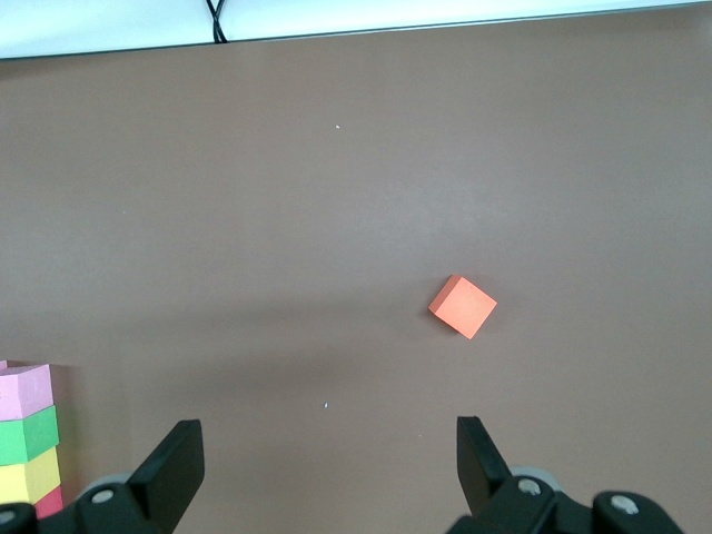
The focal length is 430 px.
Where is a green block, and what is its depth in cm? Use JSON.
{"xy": [30, 436], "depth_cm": 59.6}
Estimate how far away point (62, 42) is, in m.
0.62
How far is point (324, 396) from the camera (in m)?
0.64
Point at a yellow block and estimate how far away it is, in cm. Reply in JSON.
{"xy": [26, 483], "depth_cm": 58.8}
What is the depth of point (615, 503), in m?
0.10
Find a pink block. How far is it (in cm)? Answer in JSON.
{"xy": [26, 386], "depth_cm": 59.4}
